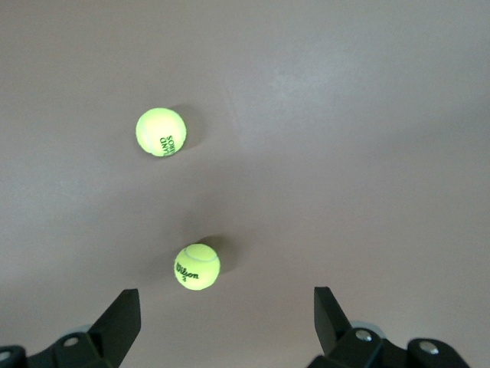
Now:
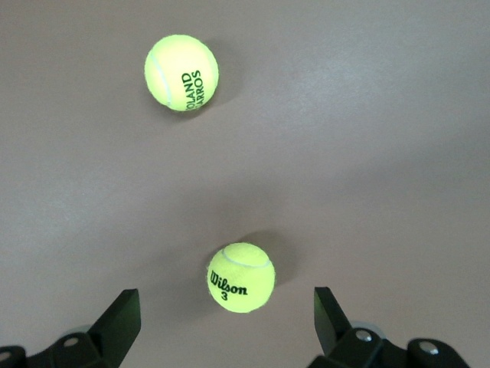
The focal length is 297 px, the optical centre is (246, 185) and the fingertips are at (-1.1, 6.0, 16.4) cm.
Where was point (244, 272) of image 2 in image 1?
[197, 264]
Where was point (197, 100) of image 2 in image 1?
[171, 152]
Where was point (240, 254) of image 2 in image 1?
[196, 252]
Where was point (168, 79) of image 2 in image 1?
[151, 140]
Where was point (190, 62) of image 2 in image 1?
[166, 129]
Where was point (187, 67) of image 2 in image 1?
[164, 133]
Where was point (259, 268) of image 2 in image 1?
[208, 262]
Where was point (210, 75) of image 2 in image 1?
[179, 136]
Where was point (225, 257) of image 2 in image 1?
[186, 254]
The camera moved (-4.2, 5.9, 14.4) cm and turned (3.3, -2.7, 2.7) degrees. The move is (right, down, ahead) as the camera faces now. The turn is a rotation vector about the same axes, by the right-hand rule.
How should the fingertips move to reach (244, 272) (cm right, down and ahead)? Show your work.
In image 1: (197, 264)
Lens distortion: small
Corrected for the turn = (197, 264) rotated by (-3.3, 2.7, -2.7) degrees = (215, 284)
Parallax in x = 215 - 244 = -29 px
Pixels from centre = 215 - 246 = -31 px
Depth = (focal length · move right - pixels from centre · move ahead) / parallax = (297 · (-4.2) - (-31) · 14.4) / (-29) = (-1247.4 - (-446.4)) / (-29) = -801 / (-29) = 27.6 cm
Right of the camera = (x - centre x) · depth / focal length = (244 - 246) · 27.6 / 297 = -0.2 cm
Down from the camera = (y - centre y) · depth / focal length = (272 - 185) · 27.6 / 297 = 8.1 cm
Offset = (right, down, depth) - fingertips = (-0.2, 8.1, 27.6) - (-1.1, 6.0, 16.4) = (0.9, 2.1, 11.2) cm
Between the fingers? no
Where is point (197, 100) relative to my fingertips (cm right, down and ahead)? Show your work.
In image 1: (171, 152)
Lens distortion: small
Corrected for the turn = (171, 152) rotated by (-3.3, 2.7, -2.7) degrees = (185, 173)
Parallax in y = 173 - 100 = 73 px
Pixels from centre = 173 - 185 = -12 px
Depth = (focal length · move down - pixels from centre · move ahead) / parallax = (297 · 5.9 - (-12) · 14.4) / 73 = (1752.3 - (-172.8)) / 73 = 1925.1 / 73 = 26.4 cm
Right of the camera = (x - centre x) · depth / focal length = (197 - 246) · 26.4 / 297 = -4.4 cm
Down from the camera = (y - centre y) · depth / focal length = (100 - 185) · 26.4 / 297 = -7.6 cm
Offset = (right, down, depth) - fingertips = (-4.4, -7.6, 26.4) - (-1.1, 6.0, 16.4) = (-3.3, -13.6, 10.0) cm
Between the fingers? no
